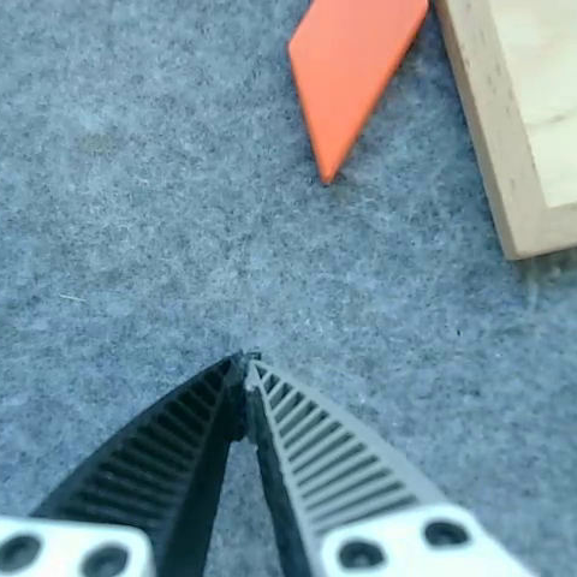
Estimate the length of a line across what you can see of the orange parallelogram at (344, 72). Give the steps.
True size ≈ 2.5 cm
Opposite edges: (290, 41), (381, 94)
Size in pixels = √((381 − 290)² + (94 − 41)²) = 105 px
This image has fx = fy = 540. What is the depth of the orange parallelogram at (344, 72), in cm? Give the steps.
Distance from the camera = focal length × true size ÷ size in pixels = 540 × 2.5 ÷ 105 = 12.9 cm
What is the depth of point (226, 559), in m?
0.129
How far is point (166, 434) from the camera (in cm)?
10.0
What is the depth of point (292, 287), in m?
0.133
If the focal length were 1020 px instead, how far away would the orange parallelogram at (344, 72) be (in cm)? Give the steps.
Distance from the camera = focal length × true size ÷ size in pixels = 1020 × 2.5 ÷ 105 = 24.3 cm
